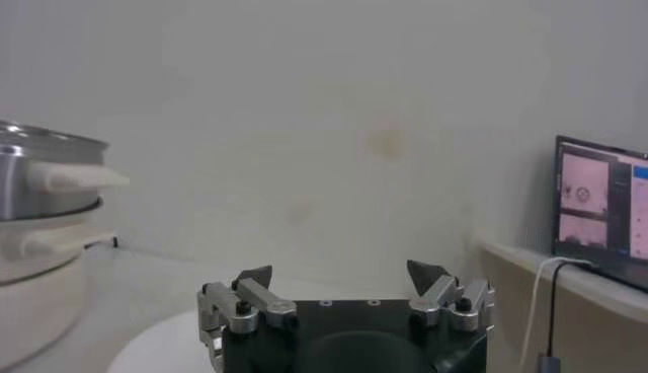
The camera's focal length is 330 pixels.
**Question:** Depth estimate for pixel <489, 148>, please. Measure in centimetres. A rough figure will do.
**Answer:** I'd estimate 73 cm.

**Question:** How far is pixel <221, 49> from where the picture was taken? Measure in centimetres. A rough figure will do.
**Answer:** That's 66 cm.

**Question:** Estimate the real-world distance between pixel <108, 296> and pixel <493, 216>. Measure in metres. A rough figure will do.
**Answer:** Just about 0.74 m.

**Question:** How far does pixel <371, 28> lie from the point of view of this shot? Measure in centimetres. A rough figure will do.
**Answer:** Roughly 68 cm.

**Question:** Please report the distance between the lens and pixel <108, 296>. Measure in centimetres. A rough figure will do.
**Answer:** About 48 cm.

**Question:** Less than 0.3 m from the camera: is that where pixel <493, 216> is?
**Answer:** Nope

